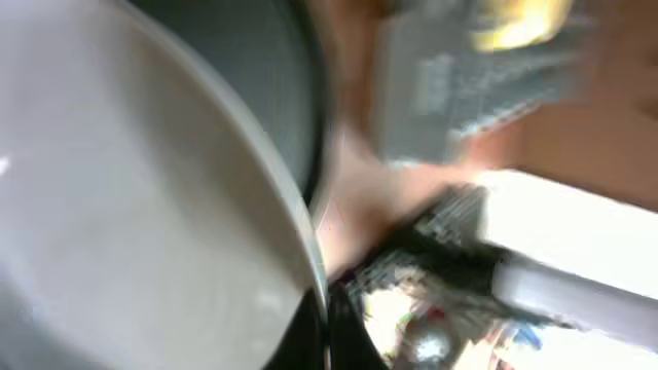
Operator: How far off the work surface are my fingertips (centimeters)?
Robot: About 18.9 centimeters
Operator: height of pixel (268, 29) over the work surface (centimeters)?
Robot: About 0.0 centimeters
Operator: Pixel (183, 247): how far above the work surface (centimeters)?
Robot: About 12.8 centimeters
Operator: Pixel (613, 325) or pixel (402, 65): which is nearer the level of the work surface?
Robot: Pixel (402, 65)
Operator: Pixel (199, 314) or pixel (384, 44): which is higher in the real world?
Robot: Pixel (199, 314)
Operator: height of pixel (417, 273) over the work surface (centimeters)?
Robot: About 5.4 centimeters
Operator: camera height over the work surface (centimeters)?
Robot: About 23.8 centimeters
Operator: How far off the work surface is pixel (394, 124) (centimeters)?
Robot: About 2.4 centimeters
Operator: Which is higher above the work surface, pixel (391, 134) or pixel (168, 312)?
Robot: Pixel (168, 312)
